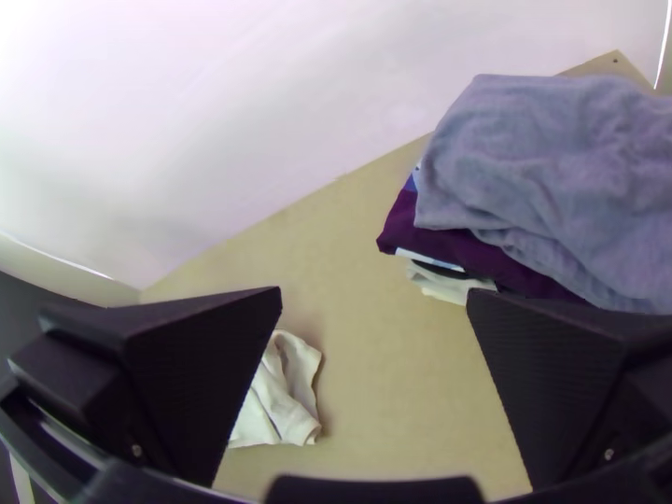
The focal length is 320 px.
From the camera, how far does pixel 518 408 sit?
71 mm

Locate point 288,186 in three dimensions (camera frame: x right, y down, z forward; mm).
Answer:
(-104, -141, 683)

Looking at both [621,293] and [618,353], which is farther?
[621,293]

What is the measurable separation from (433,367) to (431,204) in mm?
191

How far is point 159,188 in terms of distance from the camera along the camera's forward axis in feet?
2.054

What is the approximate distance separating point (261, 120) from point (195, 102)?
0.400ft

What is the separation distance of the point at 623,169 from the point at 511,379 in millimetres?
168

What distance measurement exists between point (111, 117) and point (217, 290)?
1.254ft

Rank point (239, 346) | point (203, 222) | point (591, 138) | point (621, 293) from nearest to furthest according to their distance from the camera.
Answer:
1. point (239, 346)
2. point (621, 293)
3. point (591, 138)
4. point (203, 222)

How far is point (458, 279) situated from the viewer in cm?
27.9

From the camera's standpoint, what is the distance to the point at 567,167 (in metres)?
0.166

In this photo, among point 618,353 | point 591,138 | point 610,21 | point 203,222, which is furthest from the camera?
point 203,222

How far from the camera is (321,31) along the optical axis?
1.202 feet

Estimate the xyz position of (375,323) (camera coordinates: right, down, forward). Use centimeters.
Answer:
(4.7, 8.9, 38.8)

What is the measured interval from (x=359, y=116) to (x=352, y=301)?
317mm

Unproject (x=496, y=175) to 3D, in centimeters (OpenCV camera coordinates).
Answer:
(11.0, -5.2, 19.8)

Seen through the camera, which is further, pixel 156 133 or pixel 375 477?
pixel 156 133

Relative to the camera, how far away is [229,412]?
3.08 inches

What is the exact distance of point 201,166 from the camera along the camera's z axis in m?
0.586

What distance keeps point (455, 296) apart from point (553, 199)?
6.17 inches

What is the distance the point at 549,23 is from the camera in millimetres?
333

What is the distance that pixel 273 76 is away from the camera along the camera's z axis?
42.8cm

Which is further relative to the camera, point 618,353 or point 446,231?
point 446,231
